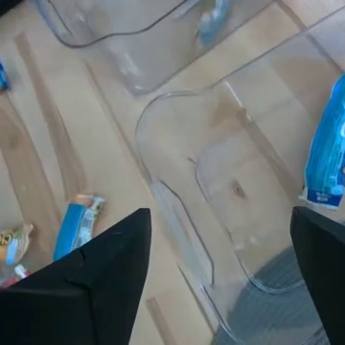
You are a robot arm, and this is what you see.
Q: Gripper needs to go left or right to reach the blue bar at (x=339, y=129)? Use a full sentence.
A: Relative to the end effector, the blue bar at (x=339, y=129) falls on the right.
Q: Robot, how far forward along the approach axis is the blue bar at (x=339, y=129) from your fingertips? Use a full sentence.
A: Along where the gripper points, the separation between its tips and the blue bar at (x=339, y=129) is 15 centimetres.
